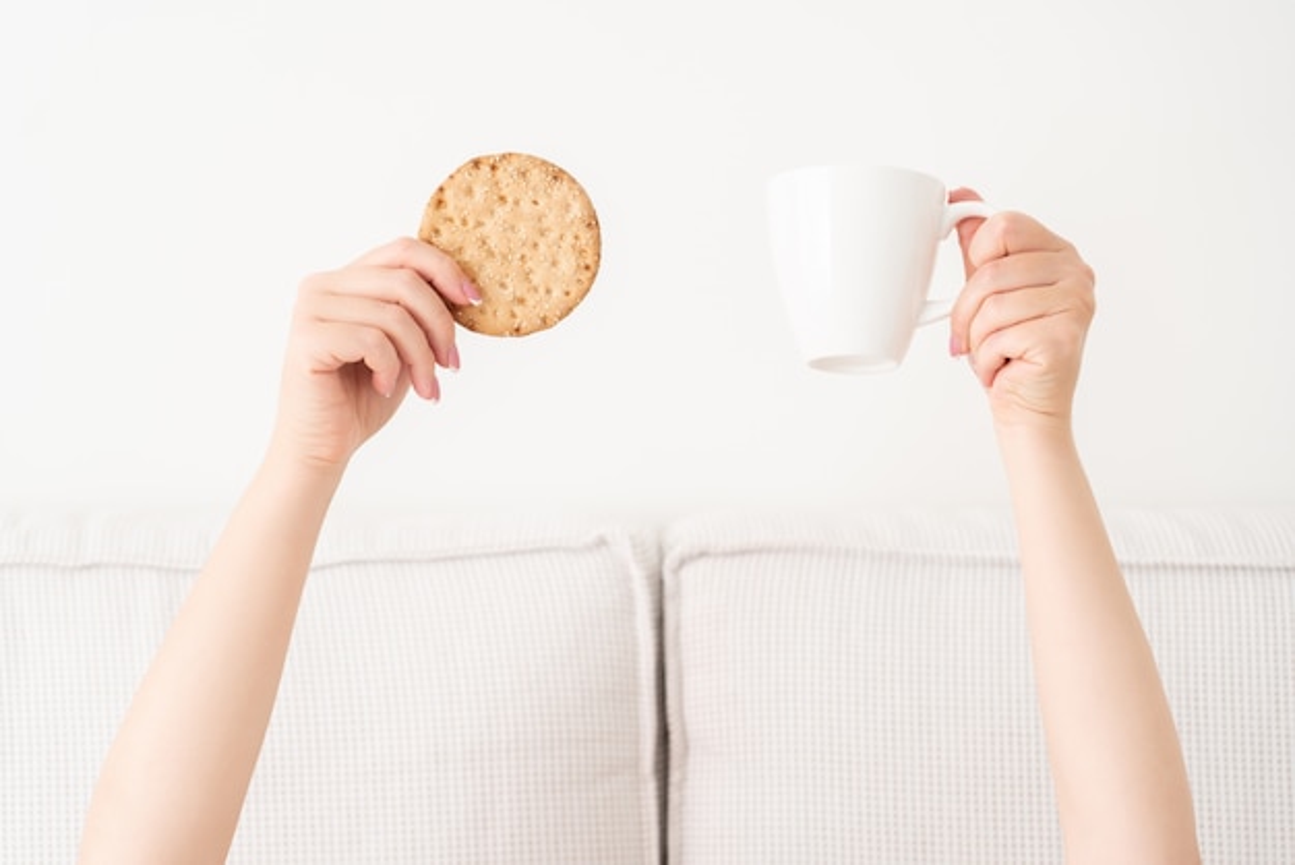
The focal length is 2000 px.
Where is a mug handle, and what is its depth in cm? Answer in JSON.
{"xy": [944, 232], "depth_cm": 95.8}
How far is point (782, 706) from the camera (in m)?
1.159
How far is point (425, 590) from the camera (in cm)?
118.8
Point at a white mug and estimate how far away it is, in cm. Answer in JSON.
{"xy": [859, 259], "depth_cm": 92.8}
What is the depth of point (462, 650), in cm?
116.8
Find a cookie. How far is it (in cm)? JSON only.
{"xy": [516, 241], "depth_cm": 100.9}
